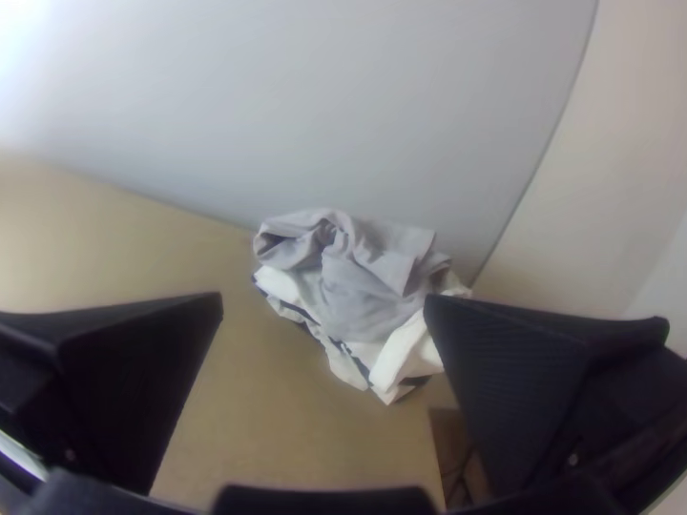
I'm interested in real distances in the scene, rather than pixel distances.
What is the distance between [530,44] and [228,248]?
0.785 metres

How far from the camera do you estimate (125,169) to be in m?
0.656

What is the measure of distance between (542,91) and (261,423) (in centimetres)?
85.2

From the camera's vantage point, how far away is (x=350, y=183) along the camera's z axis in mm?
719

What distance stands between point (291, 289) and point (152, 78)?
56.1 centimetres

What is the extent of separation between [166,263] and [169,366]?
0.479 meters

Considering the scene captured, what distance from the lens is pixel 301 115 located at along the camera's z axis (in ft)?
2.044

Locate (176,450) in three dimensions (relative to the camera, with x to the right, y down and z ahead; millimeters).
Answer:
(-170, 213, 272)

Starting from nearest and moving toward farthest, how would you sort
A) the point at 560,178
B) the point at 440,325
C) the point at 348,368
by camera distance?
the point at 440,325 → the point at 348,368 → the point at 560,178

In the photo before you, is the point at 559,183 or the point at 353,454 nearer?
the point at 353,454

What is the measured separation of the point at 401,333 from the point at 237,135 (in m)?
0.530

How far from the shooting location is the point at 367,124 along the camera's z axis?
0.642 meters

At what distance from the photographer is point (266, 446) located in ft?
1.053

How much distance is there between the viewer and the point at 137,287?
421 millimetres

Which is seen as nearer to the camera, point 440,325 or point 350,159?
point 440,325

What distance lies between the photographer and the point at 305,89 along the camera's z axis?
591 millimetres

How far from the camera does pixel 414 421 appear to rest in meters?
0.416

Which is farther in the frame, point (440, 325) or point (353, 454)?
point (353, 454)

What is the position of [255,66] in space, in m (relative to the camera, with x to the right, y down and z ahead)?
(-0.174, -0.377, 0.554)

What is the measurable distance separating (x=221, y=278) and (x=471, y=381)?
0.490m

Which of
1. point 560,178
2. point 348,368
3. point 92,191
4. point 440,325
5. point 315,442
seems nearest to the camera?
point 440,325

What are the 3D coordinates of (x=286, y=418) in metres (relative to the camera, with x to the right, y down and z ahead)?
(-0.066, 0.198, 0.362)

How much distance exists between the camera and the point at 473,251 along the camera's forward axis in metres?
0.857
